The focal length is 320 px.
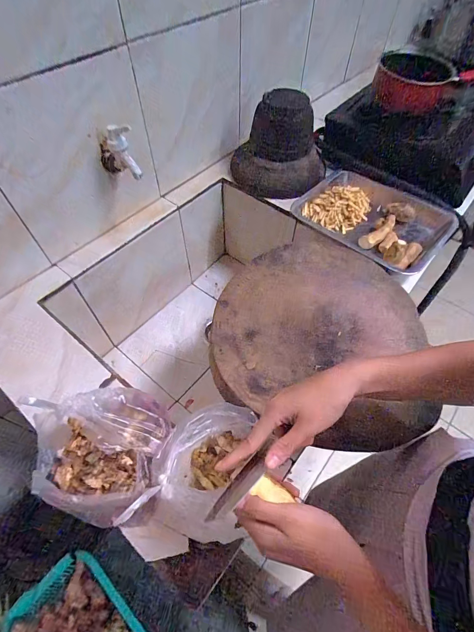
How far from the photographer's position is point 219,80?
767mm

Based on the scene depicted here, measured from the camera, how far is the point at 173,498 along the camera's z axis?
0.354 meters

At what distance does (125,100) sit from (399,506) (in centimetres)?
78.1

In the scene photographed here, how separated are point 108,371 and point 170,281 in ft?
1.454

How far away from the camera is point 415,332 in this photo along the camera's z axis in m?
0.512

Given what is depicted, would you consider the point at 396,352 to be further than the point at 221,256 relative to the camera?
No

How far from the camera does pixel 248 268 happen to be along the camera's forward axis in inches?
22.80

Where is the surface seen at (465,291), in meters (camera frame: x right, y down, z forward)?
(1.260, -0.136, 1.740)

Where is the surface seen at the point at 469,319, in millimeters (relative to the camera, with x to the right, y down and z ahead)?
(1284, 19, 1745)

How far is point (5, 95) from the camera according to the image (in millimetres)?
459

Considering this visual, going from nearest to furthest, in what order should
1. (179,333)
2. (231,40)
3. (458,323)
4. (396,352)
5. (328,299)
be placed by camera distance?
1. (396,352)
2. (328,299)
3. (231,40)
4. (179,333)
5. (458,323)

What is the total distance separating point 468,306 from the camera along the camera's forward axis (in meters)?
1.736

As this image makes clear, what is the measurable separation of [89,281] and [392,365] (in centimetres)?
61.4

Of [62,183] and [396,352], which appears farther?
[62,183]

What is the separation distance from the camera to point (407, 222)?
74.6cm

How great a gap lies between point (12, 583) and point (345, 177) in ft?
3.760

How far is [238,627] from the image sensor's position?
69.5 cm

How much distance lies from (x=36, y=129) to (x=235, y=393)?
0.530 m

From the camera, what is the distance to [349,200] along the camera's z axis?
2.465 feet

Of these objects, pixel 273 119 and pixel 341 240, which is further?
pixel 273 119

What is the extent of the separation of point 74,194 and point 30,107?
0.163m

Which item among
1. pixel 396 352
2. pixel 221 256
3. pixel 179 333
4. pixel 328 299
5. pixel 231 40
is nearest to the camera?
pixel 396 352

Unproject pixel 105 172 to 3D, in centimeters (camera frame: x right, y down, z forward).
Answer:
(-26.6, -29.1, 64.0)
